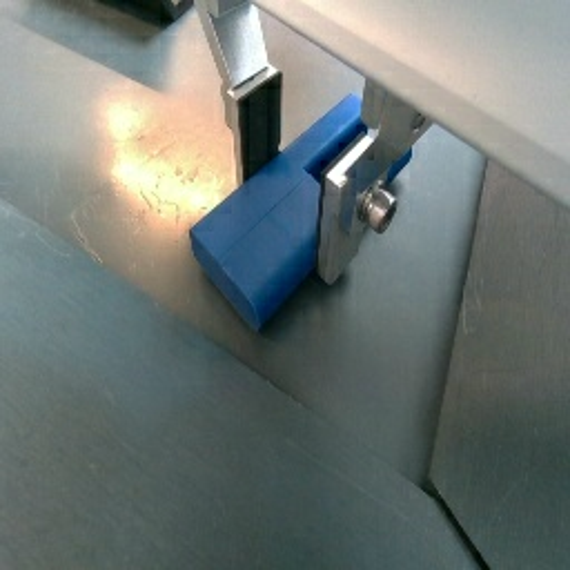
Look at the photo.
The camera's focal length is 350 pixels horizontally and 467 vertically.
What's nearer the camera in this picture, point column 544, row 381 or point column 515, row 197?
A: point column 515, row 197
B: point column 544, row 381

B

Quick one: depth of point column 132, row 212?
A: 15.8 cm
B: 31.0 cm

A

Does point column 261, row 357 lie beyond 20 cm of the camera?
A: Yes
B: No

B

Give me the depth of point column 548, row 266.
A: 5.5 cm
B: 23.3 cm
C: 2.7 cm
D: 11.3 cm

D

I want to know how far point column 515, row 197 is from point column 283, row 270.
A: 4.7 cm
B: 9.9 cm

B

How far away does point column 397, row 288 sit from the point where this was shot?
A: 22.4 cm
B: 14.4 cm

B

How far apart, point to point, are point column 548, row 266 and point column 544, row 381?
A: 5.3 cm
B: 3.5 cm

B

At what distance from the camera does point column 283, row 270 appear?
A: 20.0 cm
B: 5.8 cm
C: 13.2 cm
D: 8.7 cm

C

